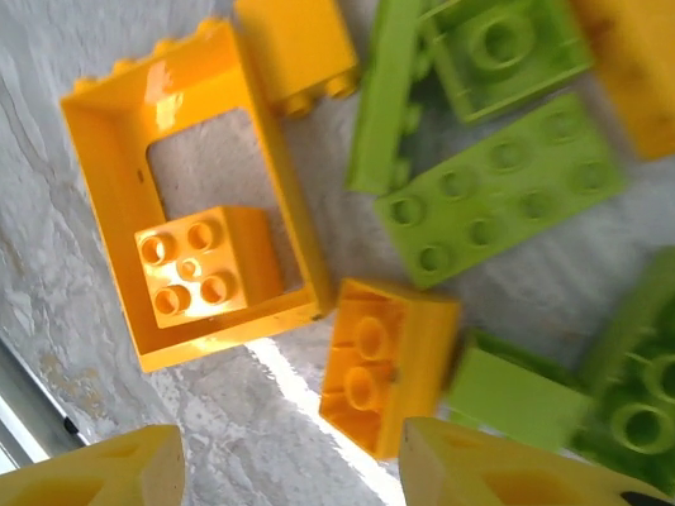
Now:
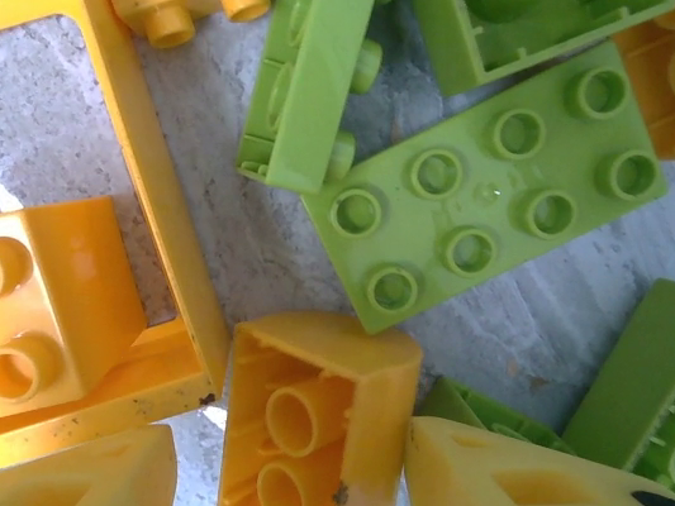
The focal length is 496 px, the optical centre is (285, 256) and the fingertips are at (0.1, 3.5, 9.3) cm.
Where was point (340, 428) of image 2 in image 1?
[396, 334]
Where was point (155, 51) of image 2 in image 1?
[289, 121]
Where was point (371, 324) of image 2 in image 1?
[420, 282]
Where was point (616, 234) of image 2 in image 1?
[624, 220]
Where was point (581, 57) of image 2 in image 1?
[549, 104]
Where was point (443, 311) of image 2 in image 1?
[484, 280]
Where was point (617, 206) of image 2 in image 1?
[585, 198]
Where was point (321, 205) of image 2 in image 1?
[383, 206]
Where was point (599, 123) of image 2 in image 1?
[566, 144]
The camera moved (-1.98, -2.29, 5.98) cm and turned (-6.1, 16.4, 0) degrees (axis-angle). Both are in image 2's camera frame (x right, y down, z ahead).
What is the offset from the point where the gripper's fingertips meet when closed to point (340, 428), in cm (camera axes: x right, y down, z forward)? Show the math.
In image 1: (396, 334)
Lens distortion: small
Without the rotation = (396, 334) rotated by (6.1, -16.4, 0) degrees = (252, 279)
Parallax in y = 279 − 428 = -149 px
Pixels from centre = 279 − 256 = 23 px
Depth = (focal length × move down − pixels from centre × move ahead) ÷ parallax = (496 × (-2.29) − 23 × 5.98) ÷ (-149) = (-1135.84 − 137.54) ÷ (-149) = -1273.38 ÷ (-149) = 8.5 cm
Right of the camera = (x − centre x) × depth ÷ focal length = (340 − 285) × 8.5 ÷ 496 = 0.9 cm
Down from the camera = (y − centre y) × depth ÷ focal length = (428 − 256) × 8.5 ÷ 496 = 2.9 cm
Offset = (right, down, depth) − fingertips = (0.9, 2.9, 8.5) − (0.1, 3.5, 9.3) = (0.8, -0.6, -0.8) cm
Between the fingers? yes
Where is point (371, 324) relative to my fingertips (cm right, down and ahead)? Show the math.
In image 1: (420, 282)
Lens distortion: small
Without the rotation = (420, 282) rotated by (6.1, -16.4, 0) degrees = (275, 229)
Parallax in x = 275 − 371 = -96 px
Pixels from centre = 275 − 285 = -10 px
Depth = (focal length × move right − pixels from centre × move ahead) ÷ parallax = (496 × (-1.98) − (-10) × 5.98) ÷ (-96) = (-982.08 − (-59.8)) ÷ (-96) = -922.28 ÷ (-96) = 9.6 cm
Right of the camera = (x − centre x) × depth ÷ focal length = (371 − 285) × 9.6 ÷ 496 = 1.7 cm
Down from the camera = (y − centre y) × depth ÷ focal length = (324 − 256) × 9.6 ÷ 496 = 1.3 cm
Offset = (right, down, depth) − fingertips = (1.7, 1.3, 9.6) − (0.1, 3.5, 9.3) = (1.6, -2.2, 0.3) cm
Between the fingers? no
